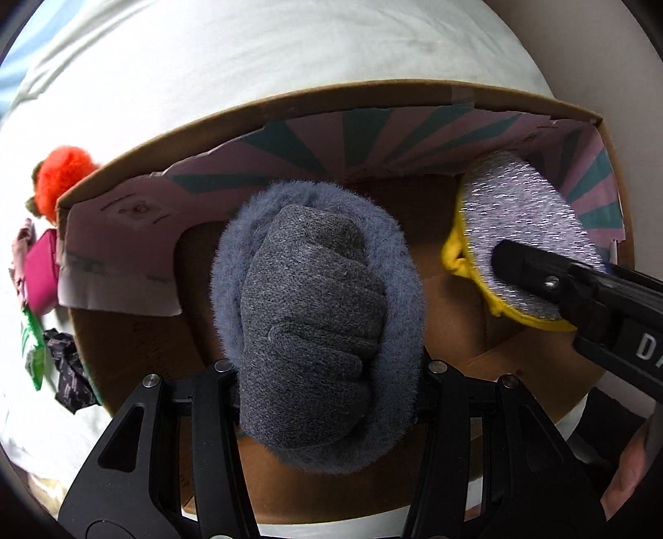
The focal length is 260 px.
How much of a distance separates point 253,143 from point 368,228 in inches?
1.71

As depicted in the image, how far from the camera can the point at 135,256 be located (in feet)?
0.350

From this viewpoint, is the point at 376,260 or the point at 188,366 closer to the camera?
the point at 376,260

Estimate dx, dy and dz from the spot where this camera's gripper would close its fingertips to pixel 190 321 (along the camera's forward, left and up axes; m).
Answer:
(0.014, 0.091, -0.003)

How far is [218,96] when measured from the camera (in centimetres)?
14.4

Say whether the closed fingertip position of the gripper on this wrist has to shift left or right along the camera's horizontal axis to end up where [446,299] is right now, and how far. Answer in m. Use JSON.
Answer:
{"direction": "right", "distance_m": 0.076}

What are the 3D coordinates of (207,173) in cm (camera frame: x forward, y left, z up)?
(7.6, 4.2, 3.0)

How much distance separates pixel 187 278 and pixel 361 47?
215 mm

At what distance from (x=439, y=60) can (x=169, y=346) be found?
29.6cm

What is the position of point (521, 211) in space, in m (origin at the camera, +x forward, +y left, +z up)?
(0.089, -0.086, 0.023)

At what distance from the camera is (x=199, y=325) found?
145mm

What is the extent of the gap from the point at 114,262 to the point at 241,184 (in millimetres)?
80

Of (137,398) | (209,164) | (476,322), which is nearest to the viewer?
(137,398)

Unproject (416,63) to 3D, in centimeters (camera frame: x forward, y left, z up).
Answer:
(15.0, -6.9, 16.2)

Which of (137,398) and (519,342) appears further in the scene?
(519,342)

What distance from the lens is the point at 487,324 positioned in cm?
15.6

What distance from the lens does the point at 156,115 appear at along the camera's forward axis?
0.142 m

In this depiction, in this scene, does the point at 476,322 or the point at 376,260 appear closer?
the point at 376,260

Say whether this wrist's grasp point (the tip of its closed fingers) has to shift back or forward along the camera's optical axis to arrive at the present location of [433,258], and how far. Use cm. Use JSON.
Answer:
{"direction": "forward", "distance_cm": 2.2}

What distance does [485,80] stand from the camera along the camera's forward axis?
15.3 centimetres

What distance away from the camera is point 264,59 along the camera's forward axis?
0.144 m

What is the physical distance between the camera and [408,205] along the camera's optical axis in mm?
150

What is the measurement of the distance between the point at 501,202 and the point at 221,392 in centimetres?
13.1

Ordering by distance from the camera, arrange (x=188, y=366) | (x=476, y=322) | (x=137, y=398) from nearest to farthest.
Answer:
(x=137, y=398) < (x=188, y=366) < (x=476, y=322)

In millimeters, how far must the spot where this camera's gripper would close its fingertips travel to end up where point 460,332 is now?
94

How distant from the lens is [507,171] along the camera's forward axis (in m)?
0.096

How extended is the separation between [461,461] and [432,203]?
145 mm
